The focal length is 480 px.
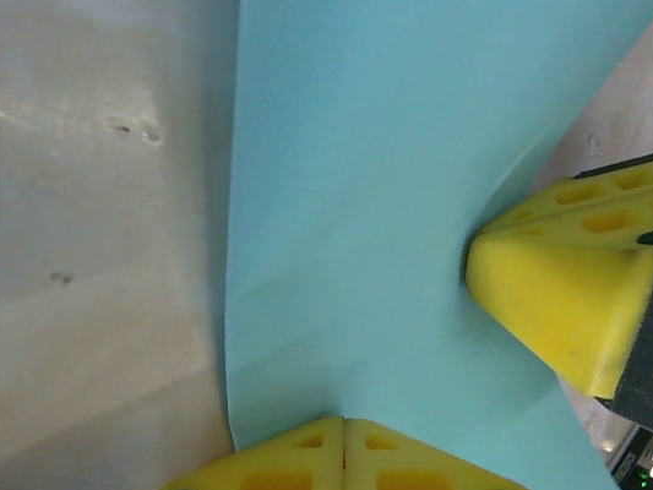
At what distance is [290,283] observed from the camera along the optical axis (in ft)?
0.252

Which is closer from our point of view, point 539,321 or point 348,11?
point 348,11

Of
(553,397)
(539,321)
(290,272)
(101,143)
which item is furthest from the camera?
(553,397)

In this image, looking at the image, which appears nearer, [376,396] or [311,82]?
[311,82]

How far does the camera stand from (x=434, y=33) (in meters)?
0.087

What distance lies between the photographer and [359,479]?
0.217 feet

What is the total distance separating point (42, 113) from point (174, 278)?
0.94 inches

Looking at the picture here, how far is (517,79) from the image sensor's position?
111mm

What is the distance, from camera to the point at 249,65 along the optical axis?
0.208 feet

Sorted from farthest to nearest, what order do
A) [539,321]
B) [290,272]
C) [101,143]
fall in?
1. [539,321]
2. [290,272]
3. [101,143]

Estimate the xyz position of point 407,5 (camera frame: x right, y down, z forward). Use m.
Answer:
(0.013, -0.039, 0.081)

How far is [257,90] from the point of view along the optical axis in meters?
0.065

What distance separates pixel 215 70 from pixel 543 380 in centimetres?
14.2

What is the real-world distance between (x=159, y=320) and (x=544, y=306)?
0.242ft

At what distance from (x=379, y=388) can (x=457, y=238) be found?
0.124 ft

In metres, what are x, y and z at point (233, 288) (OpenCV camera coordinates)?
(-0.013, 0.006, 0.069)

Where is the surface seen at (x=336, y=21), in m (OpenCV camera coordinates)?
(0.001, -0.032, 0.071)

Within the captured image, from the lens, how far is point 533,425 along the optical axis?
0.503 ft

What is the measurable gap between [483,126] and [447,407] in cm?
6.8

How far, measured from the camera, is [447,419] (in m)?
0.120

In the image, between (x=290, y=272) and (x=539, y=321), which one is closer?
(x=290, y=272)

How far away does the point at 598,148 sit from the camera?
6.39 inches

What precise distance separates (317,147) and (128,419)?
4.6 centimetres
